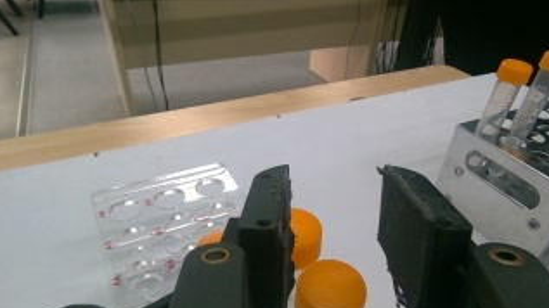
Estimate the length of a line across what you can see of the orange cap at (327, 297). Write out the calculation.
Actual size ≈ 1.8 cm
Edges: (297, 290), (363, 306)
Size in pixels = √((363 − 297)² + (306 − 290)²) = 68 px
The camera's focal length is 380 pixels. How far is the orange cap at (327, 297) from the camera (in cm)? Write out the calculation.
Distance from the camera = focal length × actual size / size in pixels = 380 × 1.8 / 68 = 10.1 cm
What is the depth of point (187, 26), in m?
1.418
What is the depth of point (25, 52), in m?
2.391
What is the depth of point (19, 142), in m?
0.406
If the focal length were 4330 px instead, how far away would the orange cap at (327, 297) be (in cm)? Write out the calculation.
Distance from the camera = focal length × actual size / size in pixels = 4330 × 1.8 / 68 = 114.6 cm
